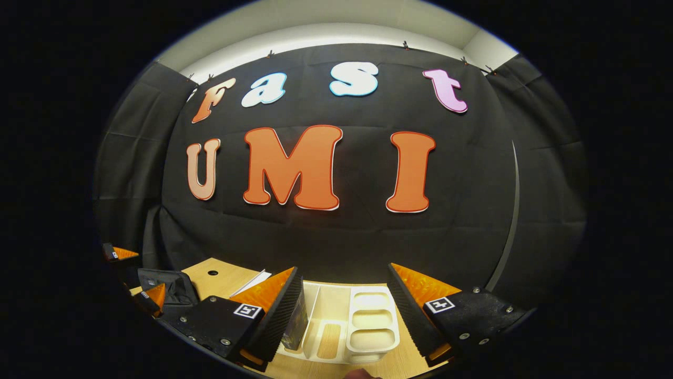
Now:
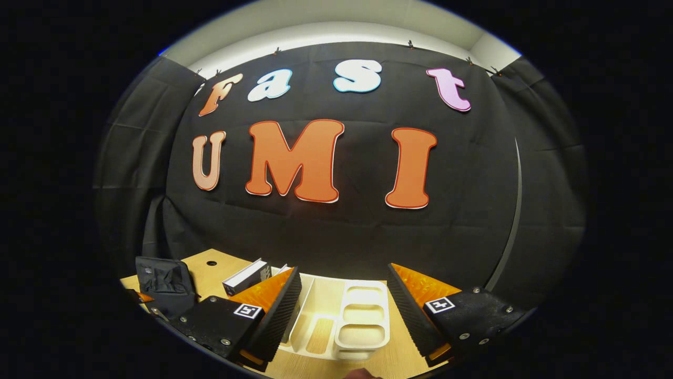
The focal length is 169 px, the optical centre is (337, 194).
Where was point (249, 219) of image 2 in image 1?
[249, 228]
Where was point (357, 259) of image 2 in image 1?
[360, 264]
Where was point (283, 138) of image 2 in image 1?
[279, 145]
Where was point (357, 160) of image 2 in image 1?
[356, 166]
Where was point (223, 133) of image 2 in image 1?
[217, 141]
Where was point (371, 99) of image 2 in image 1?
[368, 103]
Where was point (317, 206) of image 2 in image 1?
[317, 214]
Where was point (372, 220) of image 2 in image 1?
[373, 226]
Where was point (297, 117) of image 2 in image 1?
[294, 123]
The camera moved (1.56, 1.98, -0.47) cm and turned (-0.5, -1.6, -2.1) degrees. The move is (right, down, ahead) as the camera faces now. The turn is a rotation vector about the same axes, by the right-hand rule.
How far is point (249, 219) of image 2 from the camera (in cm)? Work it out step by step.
Same point in image 1: (249, 228)
Lens distortion: too large to triangulate
Depth by eye ≈ 60.9 cm
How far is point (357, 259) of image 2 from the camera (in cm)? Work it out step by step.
Same point in image 1: (360, 264)
Lens distortion: too large to triangulate
Depth by eye ≈ 57.6 cm
